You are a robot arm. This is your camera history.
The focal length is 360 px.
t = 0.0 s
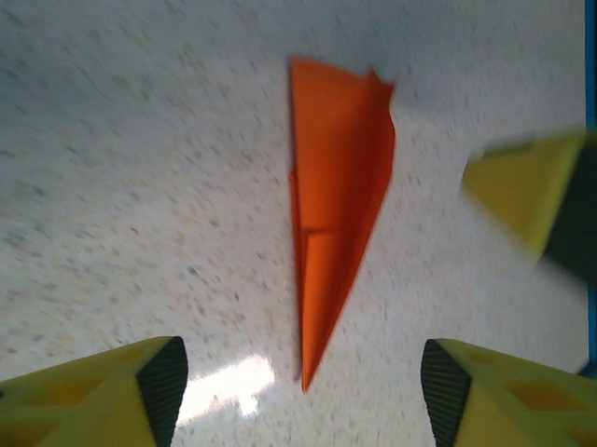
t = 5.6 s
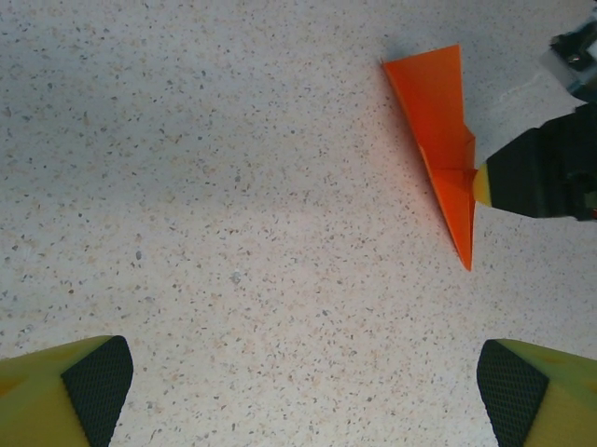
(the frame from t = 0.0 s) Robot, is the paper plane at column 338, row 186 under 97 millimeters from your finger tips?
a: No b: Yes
a
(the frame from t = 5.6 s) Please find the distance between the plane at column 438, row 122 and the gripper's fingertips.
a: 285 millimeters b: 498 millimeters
a
